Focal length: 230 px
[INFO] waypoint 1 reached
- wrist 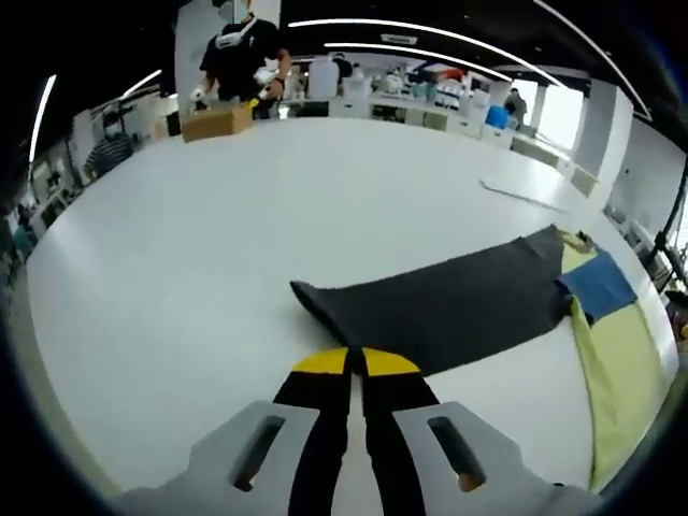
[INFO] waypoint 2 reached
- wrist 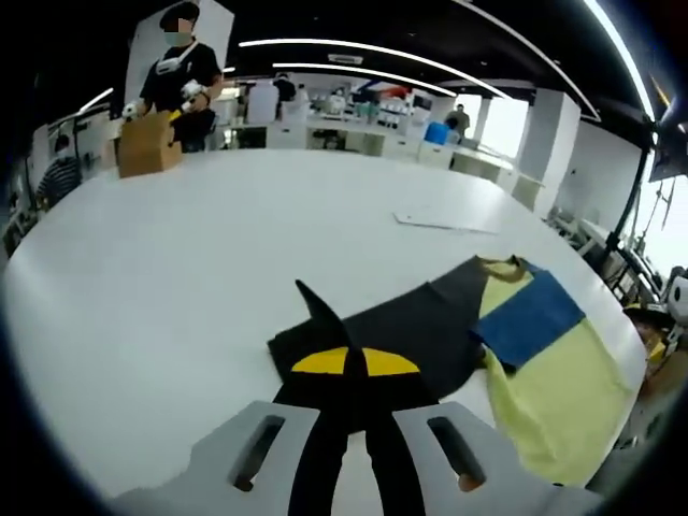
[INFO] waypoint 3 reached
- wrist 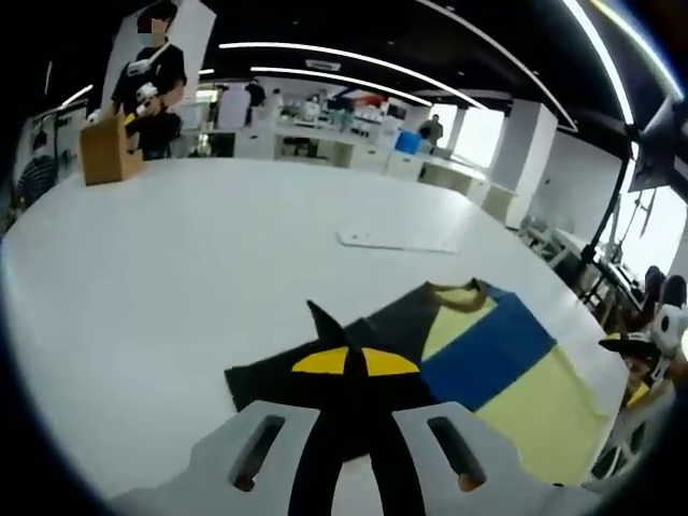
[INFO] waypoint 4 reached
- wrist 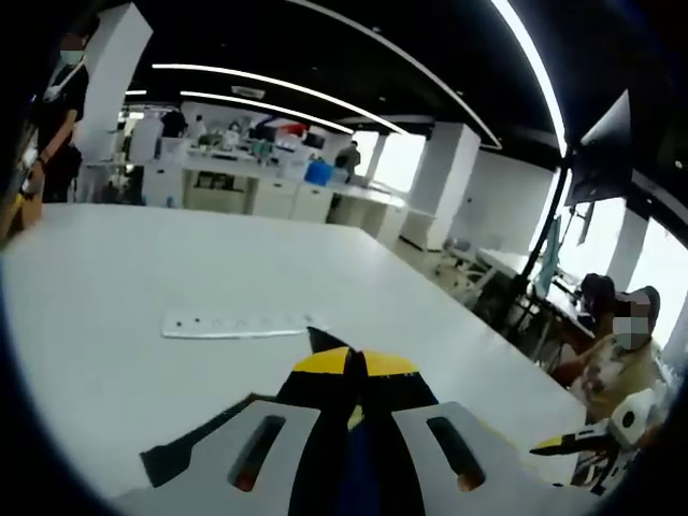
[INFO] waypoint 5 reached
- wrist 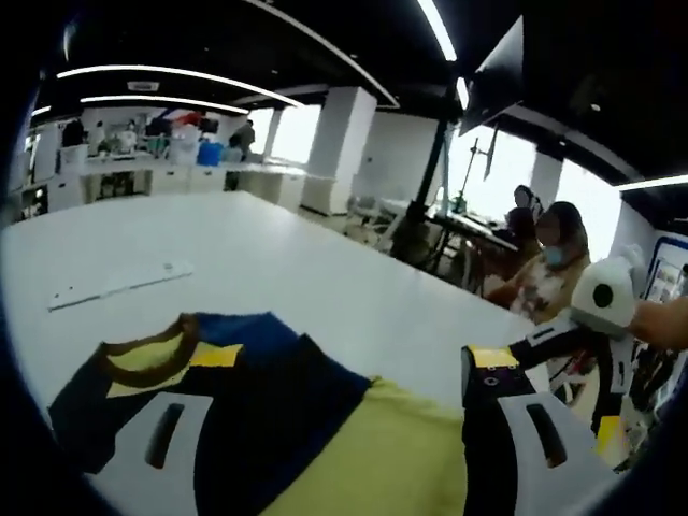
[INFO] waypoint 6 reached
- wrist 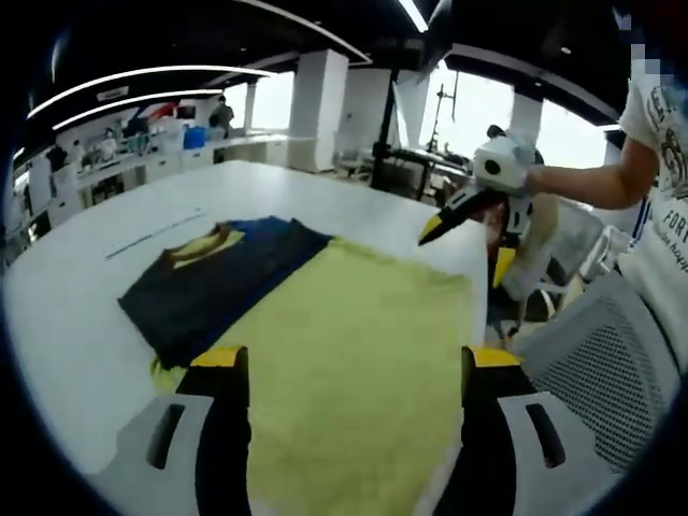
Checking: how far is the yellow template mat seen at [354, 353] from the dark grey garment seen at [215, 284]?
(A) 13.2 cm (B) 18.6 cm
B
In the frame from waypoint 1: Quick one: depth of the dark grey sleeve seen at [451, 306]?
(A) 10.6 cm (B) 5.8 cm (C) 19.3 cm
C
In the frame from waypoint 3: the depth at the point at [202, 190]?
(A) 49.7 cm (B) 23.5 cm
A
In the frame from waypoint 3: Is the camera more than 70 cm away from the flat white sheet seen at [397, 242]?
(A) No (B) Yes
A
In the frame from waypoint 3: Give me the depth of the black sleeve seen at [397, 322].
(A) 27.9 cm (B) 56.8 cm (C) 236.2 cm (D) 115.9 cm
A
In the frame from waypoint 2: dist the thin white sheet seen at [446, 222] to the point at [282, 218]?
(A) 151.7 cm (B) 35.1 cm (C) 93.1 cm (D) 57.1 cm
B
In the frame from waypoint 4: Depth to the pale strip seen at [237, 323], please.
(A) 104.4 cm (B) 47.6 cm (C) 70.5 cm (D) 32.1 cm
D
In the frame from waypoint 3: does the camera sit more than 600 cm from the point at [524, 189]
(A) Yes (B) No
B
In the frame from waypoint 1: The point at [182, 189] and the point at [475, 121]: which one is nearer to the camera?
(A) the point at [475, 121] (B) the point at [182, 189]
B
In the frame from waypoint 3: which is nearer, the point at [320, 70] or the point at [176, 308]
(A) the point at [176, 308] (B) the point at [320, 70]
A
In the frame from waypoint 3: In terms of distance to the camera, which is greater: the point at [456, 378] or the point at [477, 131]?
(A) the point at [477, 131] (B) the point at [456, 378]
A
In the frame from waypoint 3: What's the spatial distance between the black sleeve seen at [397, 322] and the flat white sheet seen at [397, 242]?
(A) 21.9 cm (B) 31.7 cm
A
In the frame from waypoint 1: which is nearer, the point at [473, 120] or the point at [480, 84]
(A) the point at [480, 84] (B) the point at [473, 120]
B
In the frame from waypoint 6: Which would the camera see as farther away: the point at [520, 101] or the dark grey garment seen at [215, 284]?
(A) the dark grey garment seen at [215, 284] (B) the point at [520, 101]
B
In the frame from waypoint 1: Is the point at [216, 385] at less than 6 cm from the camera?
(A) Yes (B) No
B
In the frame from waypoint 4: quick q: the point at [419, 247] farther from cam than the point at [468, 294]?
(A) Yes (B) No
A
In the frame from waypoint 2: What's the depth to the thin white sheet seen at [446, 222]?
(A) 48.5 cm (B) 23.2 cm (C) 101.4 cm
A
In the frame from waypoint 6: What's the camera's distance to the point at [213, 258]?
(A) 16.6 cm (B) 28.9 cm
B
